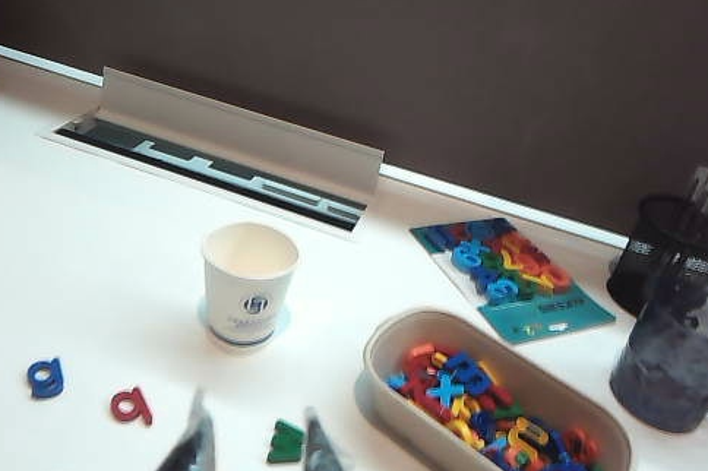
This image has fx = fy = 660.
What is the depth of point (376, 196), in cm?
76.3
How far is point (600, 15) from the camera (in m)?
0.639
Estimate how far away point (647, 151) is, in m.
0.682
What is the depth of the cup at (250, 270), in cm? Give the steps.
Real span ≈ 9.4 cm
Endpoints: (250, 223), (250, 344)
Apparent span = 344 - 223 = 121 px
Distance from the camera = focal length × real span / apparent span = 660 × 9.4 / 121 = 51.3 cm
